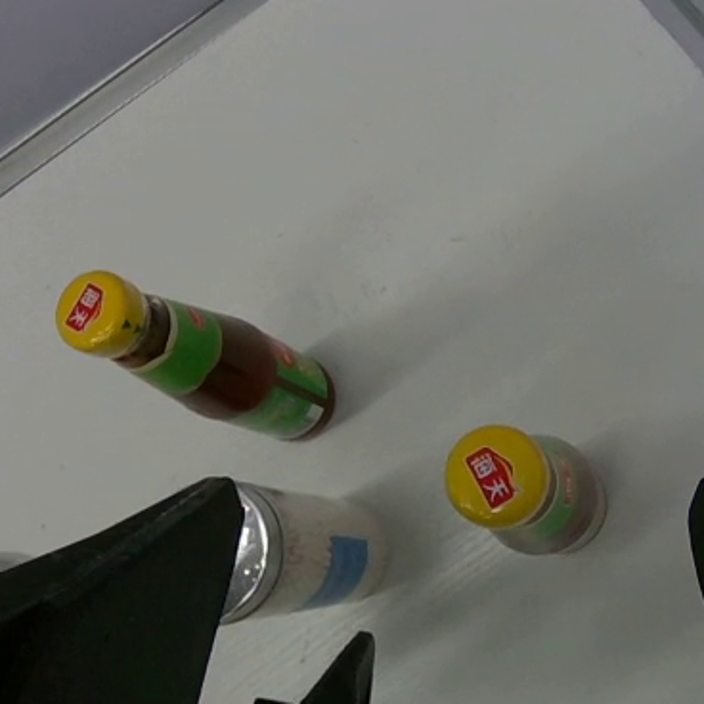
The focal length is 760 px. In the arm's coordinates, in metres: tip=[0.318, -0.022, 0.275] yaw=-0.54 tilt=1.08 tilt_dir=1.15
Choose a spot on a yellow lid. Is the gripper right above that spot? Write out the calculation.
Yellow lid: at (498, 477)
Going straight down, the gripper lands at: (531, 515)
Offset right in the image: about -0.009 m
Offset up in the image: about 0.012 m
Image right, in the arm's axes = (cos(yaw), sin(yaw)) = (cos(-0.54), sin(-0.54)) = (0.858, -0.514)
Image up, in the arm's axes = (-sin(yaw), cos(yaw)) = (0.514, 0.858)
Move = offset right * image right + offset up * image up = -0.009 * (0.858, -0.514) + 0.012 * (0.514, 0.858) = (-0.002, 0.015) m
New position = tip + move = (0.318, -0.022) + (-0.002, 0.015) = (0.316, -0.007) m
Length of the move = sqrt((-0.002)^2 + 0.015^2) = 0.015 m
Lined up (within 0.02 m)? 0.015 < 0.02, so yes
